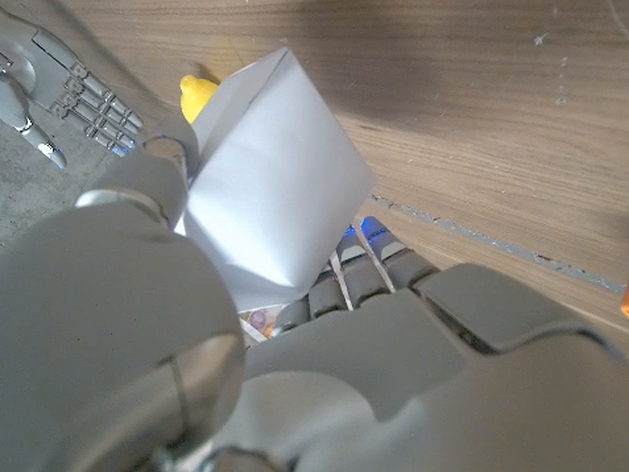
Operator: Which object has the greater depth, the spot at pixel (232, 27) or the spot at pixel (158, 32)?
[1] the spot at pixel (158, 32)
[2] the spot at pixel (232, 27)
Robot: 1
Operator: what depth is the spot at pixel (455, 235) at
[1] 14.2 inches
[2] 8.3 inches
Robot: 1
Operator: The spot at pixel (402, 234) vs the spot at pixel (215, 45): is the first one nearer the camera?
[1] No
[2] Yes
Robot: 1
